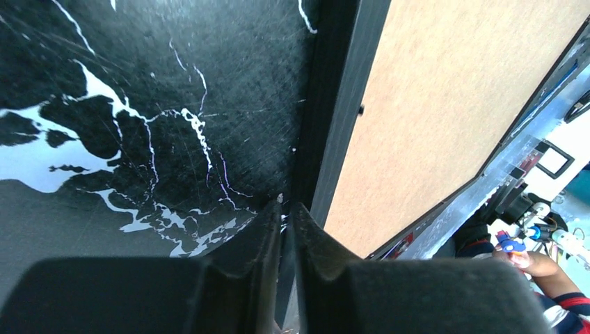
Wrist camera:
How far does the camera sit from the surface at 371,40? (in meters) 0.107 meters.
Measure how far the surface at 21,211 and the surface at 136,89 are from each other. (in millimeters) 43 millimeters.
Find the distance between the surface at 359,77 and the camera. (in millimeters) 114 millimeters.
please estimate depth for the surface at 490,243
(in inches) 45.3 inches.
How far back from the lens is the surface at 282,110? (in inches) 4.4 inches.
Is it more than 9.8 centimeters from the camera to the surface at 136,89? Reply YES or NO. NO.
